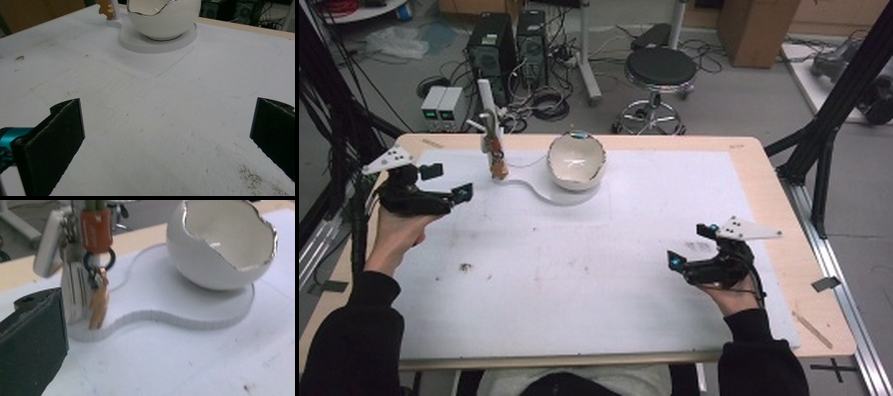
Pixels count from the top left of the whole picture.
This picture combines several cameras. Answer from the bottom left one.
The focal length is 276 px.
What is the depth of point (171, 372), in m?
0.263
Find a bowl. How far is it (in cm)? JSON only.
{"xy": [222, 241], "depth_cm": 38.6}
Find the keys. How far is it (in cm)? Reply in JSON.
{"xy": [99, 302], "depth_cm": 25.2}
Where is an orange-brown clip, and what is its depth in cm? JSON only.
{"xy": [95, 230], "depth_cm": 20.6}
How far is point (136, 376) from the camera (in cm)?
25.4
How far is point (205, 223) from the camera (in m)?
0.372
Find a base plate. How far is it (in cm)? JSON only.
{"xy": [186, 314], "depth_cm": 31.0}
